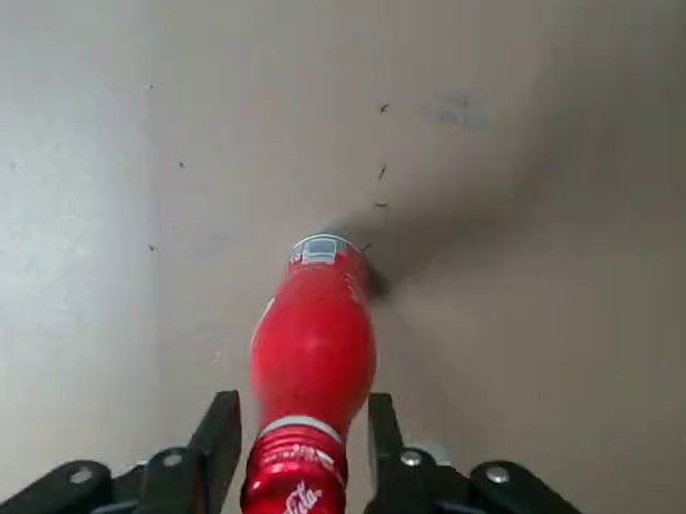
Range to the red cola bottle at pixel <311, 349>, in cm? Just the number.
17.0

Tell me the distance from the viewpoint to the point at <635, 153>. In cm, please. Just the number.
27.6

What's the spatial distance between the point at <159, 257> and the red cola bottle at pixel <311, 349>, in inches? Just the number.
6.6

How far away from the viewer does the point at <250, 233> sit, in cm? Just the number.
29.2

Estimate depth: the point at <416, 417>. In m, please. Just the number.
0.328

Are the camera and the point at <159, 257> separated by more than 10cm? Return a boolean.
true

